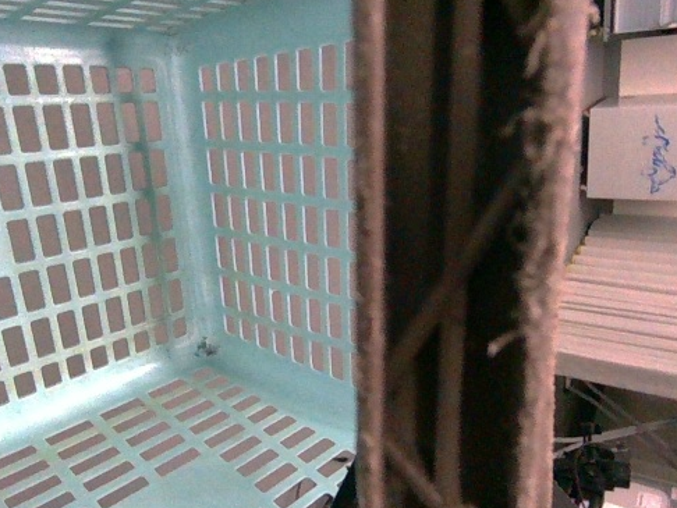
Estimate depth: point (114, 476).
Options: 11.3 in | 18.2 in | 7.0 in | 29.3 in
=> 11.3 in
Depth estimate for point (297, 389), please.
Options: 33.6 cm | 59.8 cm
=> 33.6 cm
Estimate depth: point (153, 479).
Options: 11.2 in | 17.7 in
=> 11.2 in
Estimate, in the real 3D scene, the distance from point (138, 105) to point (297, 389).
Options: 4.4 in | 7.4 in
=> 7.4 in
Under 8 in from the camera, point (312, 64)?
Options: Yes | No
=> No
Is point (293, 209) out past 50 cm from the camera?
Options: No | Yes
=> No
